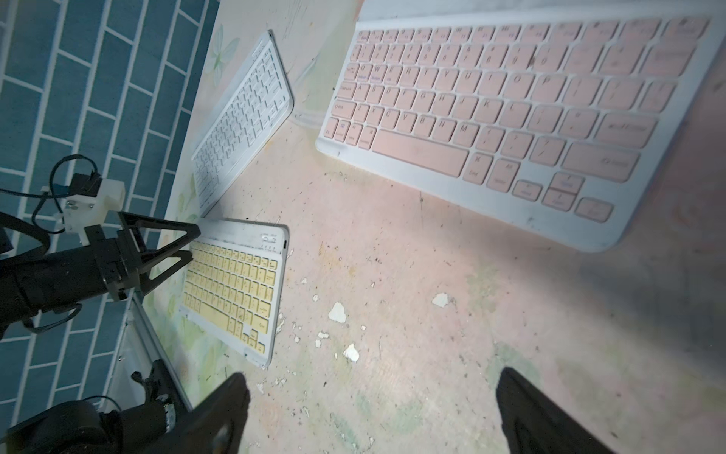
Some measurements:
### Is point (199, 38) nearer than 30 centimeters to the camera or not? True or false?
false

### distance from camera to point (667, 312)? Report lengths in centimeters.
12.5

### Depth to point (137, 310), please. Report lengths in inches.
21.5

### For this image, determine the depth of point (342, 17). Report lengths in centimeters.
28.1

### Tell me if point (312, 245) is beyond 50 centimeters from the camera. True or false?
false

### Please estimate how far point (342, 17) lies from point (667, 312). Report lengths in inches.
13.7

